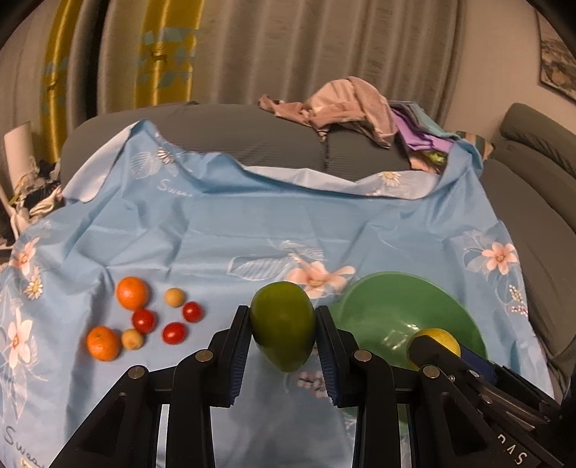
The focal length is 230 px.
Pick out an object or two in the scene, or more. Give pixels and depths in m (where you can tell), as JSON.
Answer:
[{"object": "small fruits", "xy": [142, 318], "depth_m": 0.220}, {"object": "blue floral cloth", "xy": [210, 235], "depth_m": 0.390}, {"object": "bowl", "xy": [399, 295], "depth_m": 0.284}, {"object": "curtain", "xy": [285, 50]}]

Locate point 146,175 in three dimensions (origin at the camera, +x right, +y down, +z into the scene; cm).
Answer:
(-32.7, -14.1, 45.8)

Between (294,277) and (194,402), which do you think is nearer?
(194,402)

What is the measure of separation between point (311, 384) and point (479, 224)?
2.187 ft

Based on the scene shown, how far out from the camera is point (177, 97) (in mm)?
773

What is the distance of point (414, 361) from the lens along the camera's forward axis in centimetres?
10.8

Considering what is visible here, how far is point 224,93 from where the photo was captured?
2.651 feet

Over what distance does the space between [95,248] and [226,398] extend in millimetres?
404

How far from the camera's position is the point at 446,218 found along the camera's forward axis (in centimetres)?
56.6

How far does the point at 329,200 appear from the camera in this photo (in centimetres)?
57.6

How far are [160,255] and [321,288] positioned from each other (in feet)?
0.75

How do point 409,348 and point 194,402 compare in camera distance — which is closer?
point 194,402

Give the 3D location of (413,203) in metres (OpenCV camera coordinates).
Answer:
(0.333, -0.086, 0.553)

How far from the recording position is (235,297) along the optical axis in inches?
11.70

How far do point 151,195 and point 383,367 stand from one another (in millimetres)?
538

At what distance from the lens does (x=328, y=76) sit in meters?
0.86

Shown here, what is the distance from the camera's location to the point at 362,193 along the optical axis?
1.856 feet

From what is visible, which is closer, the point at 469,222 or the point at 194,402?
the point at 194,402
